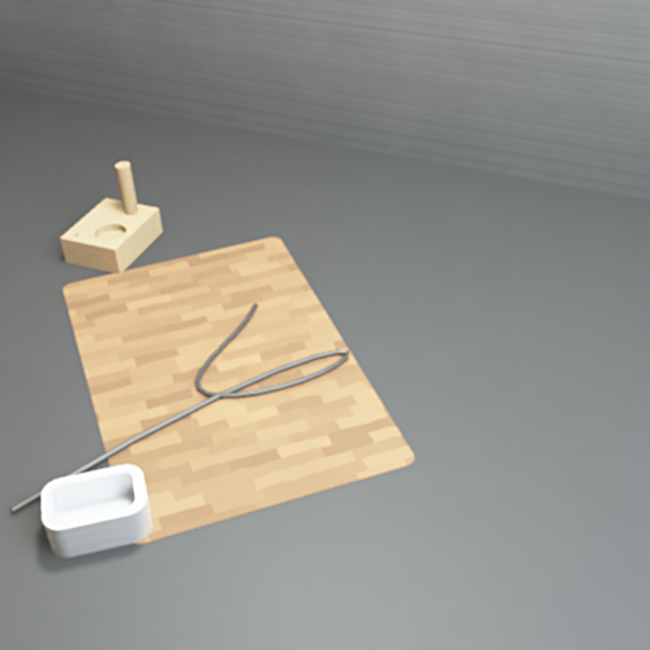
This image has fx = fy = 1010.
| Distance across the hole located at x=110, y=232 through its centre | 3.6 centimetres |
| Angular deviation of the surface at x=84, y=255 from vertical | 0 degrees |
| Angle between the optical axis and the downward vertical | 53 degrees |
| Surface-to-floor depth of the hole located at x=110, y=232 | 0.9 centimetres |
